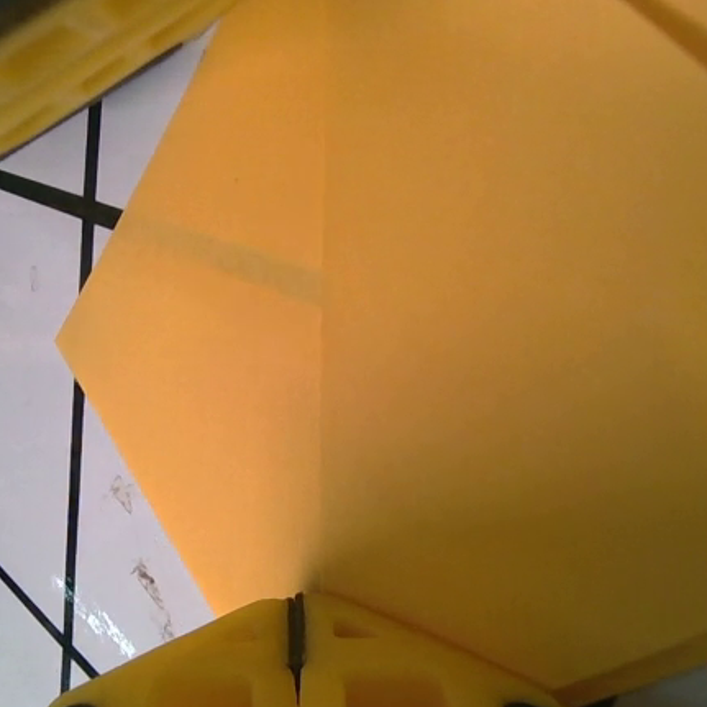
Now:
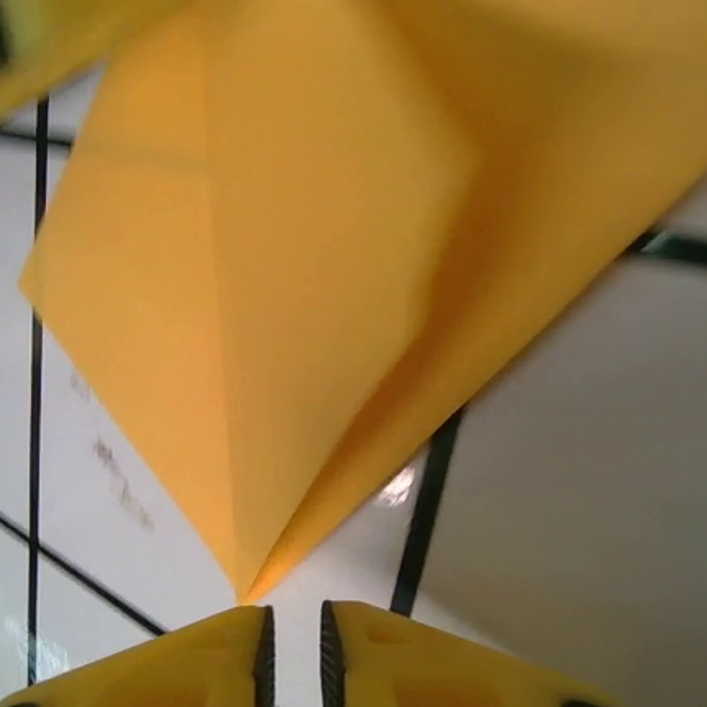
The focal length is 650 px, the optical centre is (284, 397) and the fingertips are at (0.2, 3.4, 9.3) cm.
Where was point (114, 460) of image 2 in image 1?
[156, 589]
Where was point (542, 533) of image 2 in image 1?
out of view
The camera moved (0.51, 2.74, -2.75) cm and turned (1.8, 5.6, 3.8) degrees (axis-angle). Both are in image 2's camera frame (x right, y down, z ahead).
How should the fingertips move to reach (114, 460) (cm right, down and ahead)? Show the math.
Same point in image 1: (156, 589)
Lens distortion: small
With the camera's turn undone = (156, 589) rotated by (-1.8, -5.6, -3.8) degrees = (101, 627)
Parallax in y = 627 - 460 = 167 px
Pixels from centre = 627 - 397 = 230 px
Depth = (focal length × move down - pixels from centre × move ahead) / parallax = (650 × 2.74 - 230 × (-2.75)) / 167 = (1781 - (-632.5)) / 167 = 2413.5 / 167 = 14.5 cm
Right of the camera = (x - centre x) × depth / focal length = (114 - 284) × 14.5 / 650 = -3.8 cm
Down from the camera = (y - centre y) × depth / focal length = (460 - 397) × 14.5 / 650 = 1.4 cm
Offset = (right, down, depth) - fingertips = (-3.8, 1.4, 14.5) - (0.2, 3.4, 9.3) = (-4.0, -2.0, 5.2) cm
Is that point where the fingertips would close? no
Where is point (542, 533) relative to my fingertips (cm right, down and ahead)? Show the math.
Same point in image 1: out of view, so can't triangulate
Estimated depth ≈ 9.1 cm
Right of the camera = (x - centre x) × depth / focal length = (542 - 284) × 9.1 / 650 = 3.6 cm
Down from the camera = (y - centre y) × depth / focal length = (533 - 397) × 9.1 / 650 = 1.9 cm
Offset = (right, down, depth) - fingertips = (3.6, 1.9, 9.1) - (0.2, 3.4, 9.3) = (3.4, -1.5, -0.2) cm
Is that point where the fingertips would close? maybe
